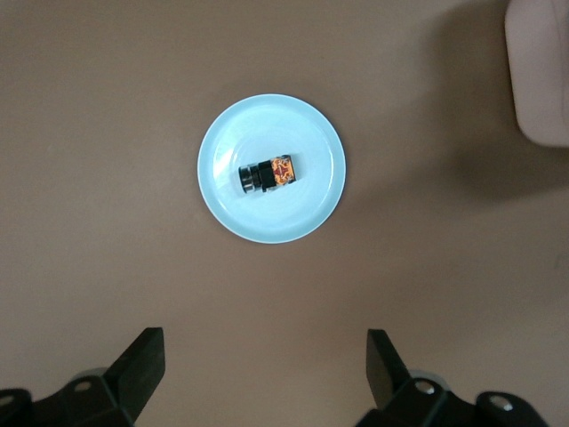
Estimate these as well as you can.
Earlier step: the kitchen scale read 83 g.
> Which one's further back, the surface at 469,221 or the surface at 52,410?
the surface at 469,221
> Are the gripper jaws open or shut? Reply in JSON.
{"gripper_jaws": "open"}
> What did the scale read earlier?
83 g
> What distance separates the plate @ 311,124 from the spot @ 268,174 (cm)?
8.5cm
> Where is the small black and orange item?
It is on the light blue plate.
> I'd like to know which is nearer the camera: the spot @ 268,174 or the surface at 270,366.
the spot @ 268,174
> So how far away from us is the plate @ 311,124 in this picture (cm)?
43.3cm
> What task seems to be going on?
Tabletop pick-and-place
